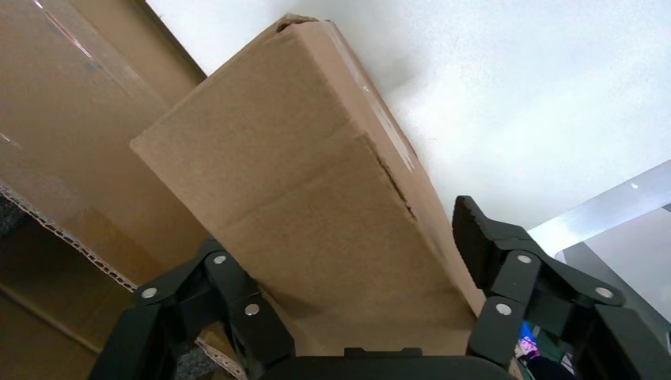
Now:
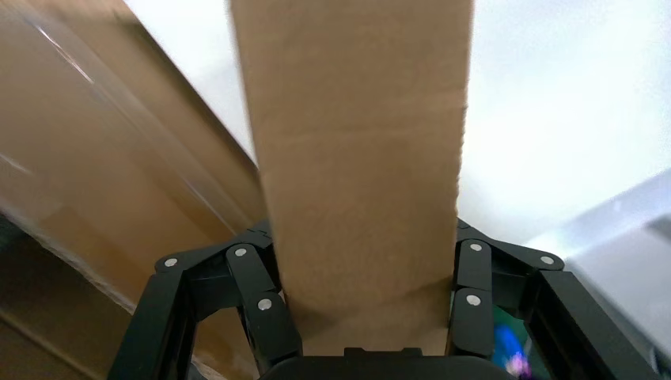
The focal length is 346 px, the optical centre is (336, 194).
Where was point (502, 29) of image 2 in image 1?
out of view
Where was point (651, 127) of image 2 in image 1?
out of view
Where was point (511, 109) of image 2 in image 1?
[541, 49]
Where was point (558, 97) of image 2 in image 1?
[599, 33]
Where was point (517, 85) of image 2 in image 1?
[551, 18]
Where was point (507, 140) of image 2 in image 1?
[534, 88]
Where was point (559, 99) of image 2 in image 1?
[600, 35]
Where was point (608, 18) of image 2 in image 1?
out of view
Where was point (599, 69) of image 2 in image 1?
out of view
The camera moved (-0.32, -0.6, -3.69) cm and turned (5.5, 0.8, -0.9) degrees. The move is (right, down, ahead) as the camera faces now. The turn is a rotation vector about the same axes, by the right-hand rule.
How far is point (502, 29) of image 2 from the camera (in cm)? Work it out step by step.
Same point in image 1: out of view, so can't triangulate
Depth ≈ 27.7 cm
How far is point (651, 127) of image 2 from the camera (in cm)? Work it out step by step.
Same point in image 1: out of view, so can't triangulate
Depth ≈ 32.4 cm
